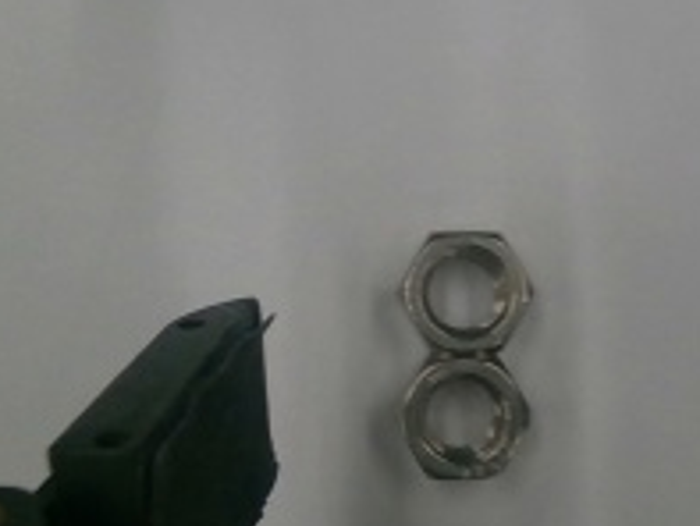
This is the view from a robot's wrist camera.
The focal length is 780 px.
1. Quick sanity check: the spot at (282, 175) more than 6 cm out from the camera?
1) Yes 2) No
1) Yes
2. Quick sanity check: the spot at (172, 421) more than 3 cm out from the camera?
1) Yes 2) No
1) Yes
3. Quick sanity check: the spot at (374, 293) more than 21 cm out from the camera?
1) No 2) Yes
1) No
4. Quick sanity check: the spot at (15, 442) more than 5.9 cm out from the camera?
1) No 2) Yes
2) Yes
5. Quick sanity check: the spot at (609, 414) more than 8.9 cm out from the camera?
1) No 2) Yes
2) Yes
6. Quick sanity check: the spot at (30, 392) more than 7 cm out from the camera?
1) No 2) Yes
2) Yes
